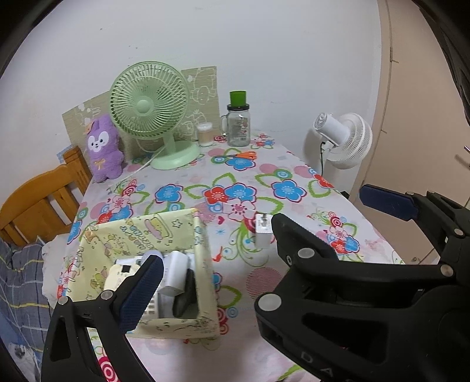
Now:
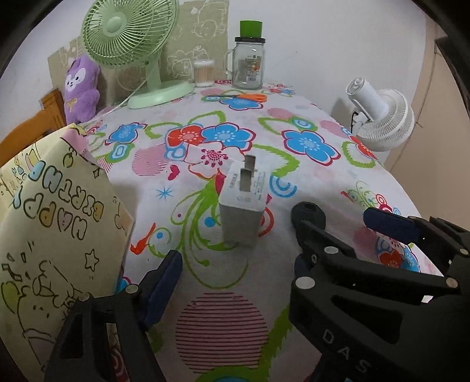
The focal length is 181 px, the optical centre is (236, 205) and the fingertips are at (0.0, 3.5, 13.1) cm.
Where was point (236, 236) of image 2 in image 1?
[262, 245]
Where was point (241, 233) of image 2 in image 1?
[264, 243]
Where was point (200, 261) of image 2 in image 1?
[248, 257]
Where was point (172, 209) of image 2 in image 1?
[228, 239]
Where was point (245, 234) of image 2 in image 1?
[265, 243]
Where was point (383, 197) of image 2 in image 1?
[333, 212]
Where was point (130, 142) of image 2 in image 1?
[178, 201]
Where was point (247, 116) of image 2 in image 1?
[248, 175]
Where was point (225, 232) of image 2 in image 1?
[257, 244]
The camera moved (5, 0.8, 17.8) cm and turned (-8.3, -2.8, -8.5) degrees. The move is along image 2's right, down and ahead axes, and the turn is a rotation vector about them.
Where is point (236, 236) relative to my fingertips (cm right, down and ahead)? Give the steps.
In image 1: (262, 245)
Lens distortion: small
Corrected for the turn = (262, 245) rotated by (8.3, 2.8, 8.5) degrees = (266, 222)
Shift in x = 266 - 236 = 30 px
Pixels from centre = 266 - 236 = 30 px
Depth = (focal length · move right - pixels from centre · move ahead) / shift = (181 · 5 - 30 · 17.8) / 30 = (905 - 534) / 30 = 371 / 30 = 12.4 cm
Right of the camera = (x - centre x) · depth / focal length = (236 - 236) · 12.4 / 181 = 0.0 cm
Down from the camera = (y - centre y) · depth / focal length = (236 - 205) · 12.4 / 181 = 2.1 cm
Offset = (right, down, depth) - fingertips = (0.0, 2.1, 12.4) - (0.0, 3.5, 13.1) = (0.0, -1.4, -0.7) cm
Would the fingertips close on that exact spot? maybe
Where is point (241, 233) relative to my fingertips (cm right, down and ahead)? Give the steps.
In image 1: (264, 243)
Lens distortion: small
Corrected for the turn = (264, 243) rotated by (8.3, 2.8, 8.5) degrees = (268, 221)
Shift in x = 268 - 241 = 27 px
Pixels from centre = 268 - 236 = 32 px
Depth = (focal length · move right - pixels from centre · move ahead) / shift = (181 · 5 - 32 · 17.8) / 27 = (905 - 569.6) / 27 = 335.4 / 27 = 12.4 cm
Right of the camera = (x - centre x) · depth / focal length = (241 - 236) · 12.4 / 181 = 0.3 cm
Down from the camera = (y - centre y) · depth / focal length = (233 - 205) · 12.4 / 181 = 1.9 cm
Offset = (right, down, depth) - fingertips = (0.3, 1.9, 12.4) - (0.0, 3.5, 13.1) = (0.3, -1.6, -0.7) cm
Would the fingertips close on that exact spot? maybe
